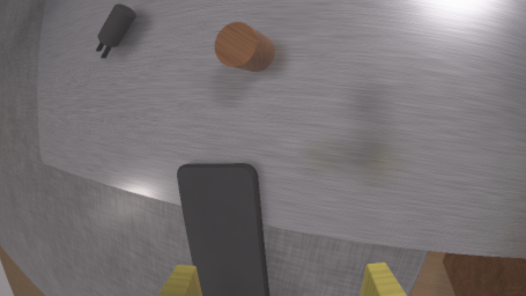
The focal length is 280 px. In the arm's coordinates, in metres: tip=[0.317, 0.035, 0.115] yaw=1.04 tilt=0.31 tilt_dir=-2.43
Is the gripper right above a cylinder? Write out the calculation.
Cylinder: at (244, 47)
Spot straight below the gripper: (325, 196)
Offset right in the picture ≈ -0.045 m
Offset up in the picture ≈ 0.103 m
Picture right, in the arm's axes = (cos(yaw), sin(yaw)) = (cos(1.04), sin(1.04)) = (0.506, 0.862)
Picture up, in the arm's axes = (-sin(yaw), cos(yaw)) = (-0.862, 0.506)
Move = offset right × picture right + offset up × picture up = -0.045 × (0.506, 0.862) + 0.103 × (-0.862, 0.506) = (-0.112, 0.013) m
Target = tip + move = (0.317, 0.035) + (-0.112, 0.013) = (0.205, 0.048) m
Length of the move = √((-0.112)² + 0.013²) = 0.113 m
Lined up (within 0.02 m)? 0.113 ≥ 0.02, so no
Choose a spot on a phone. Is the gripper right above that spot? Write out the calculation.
Phone: at (227, 237)
Spot straight below the gripper: (325, 196)
Offset right in the picture ≈ -0.080 m
Offset up in the picture ≈ -0.041 m
Picture right, in the arm's axes = (cos(yaw), sin(yaw)) = (cos(1.04), sin(1.04)) = (0.506, 0.862)
Picture up, in the arm's axes = (-sin(yaw), cos(yaw)) = (-0.862, 0.506)
Move = offset right × picture right + offset up × picture up = -0.080 × (0.506, 0.862) + (-0.041) × (-0.862, 0.506) = (-0.005, -0.090) m
Target = tip + move = (0.317, 0.035) + (-0.005, -0.090) = (0.312, -0.055) m
Length of the move = √((-0.005)² + (-0.090)²) = 0.090 m
Lined up (within 0.02 m)? 0.090 ≥ 0.02, so no
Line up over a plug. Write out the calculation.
Plug: at (115, 28)
Spot straight below the gripper: (325, 196)
Offset right in the picture ≈ -0.186 m
Offset up in the picture ≈ 0.147 m
Picture right, in the arm's axes = (cos(yaw), sin(yaw)) = (cos(1.04), sin(1.04)) = (0.506, 0.862)
Picture up, in the arm's axes = (-sin(yaw), cos(yaw)) = (-0.862, 0.506)
Move = offset right × picture right + offset up × picture up = -0.186 × (0.506, 0.862) + 0.147 × (-0.862, 0.506) = (-0.221, -0.086) m
Target = tip + move = (0.317, 0.035) + (-0.221, -0.086) = (0.096, -0.051) m
Length of the move = √((-0.221)² + (-0.086)²) = 0.237 m
Lined up before the move (within 0.02 m)? 0.237 ≥ 0.02, so no
